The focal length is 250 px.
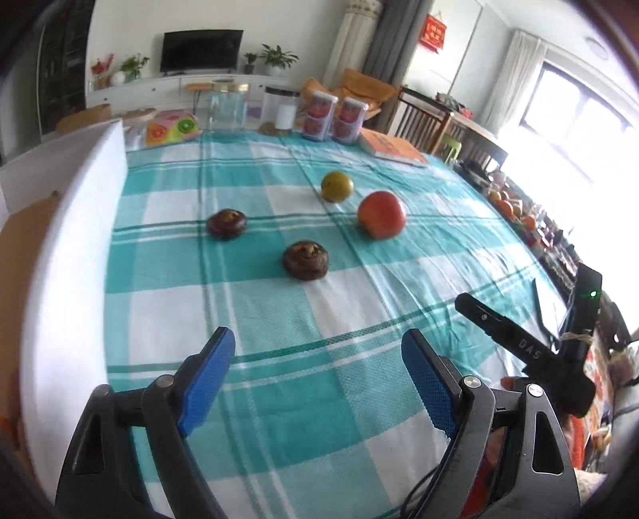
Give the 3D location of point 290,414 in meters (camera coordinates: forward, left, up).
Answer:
(0.166, 0.021, -0.117)

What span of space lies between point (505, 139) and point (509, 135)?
0.084m

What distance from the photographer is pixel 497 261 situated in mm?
411

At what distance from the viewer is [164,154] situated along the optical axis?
36.5 centimetres

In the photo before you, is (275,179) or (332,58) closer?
(275,179)

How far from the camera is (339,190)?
352 mm

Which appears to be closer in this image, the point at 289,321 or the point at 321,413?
the point at 321,413

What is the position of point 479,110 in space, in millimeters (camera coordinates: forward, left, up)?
(2360, -2258, 2128)

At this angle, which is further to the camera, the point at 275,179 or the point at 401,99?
the point at 401,99

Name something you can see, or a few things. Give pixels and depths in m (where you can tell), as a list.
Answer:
- red apple (381, 214): 0.303 m
- teal checked tablecloth (279, 319): 0.222 m
- fruit-printed box (169, 127): 0.378 m
- white box wall (72, 260)
- yellow-green fruit (337, 187): 0.350 m
- orange book (393, 149): 0.602 m

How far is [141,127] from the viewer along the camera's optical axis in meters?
0.355

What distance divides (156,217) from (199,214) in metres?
0.058

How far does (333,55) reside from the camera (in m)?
2.019

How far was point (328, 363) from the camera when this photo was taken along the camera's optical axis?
0.668 feet

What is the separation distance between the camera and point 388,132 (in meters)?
2.247

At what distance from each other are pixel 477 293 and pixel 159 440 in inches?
15.91

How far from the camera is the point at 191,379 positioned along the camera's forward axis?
7.3 centimetres

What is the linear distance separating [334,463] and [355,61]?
3.041 m
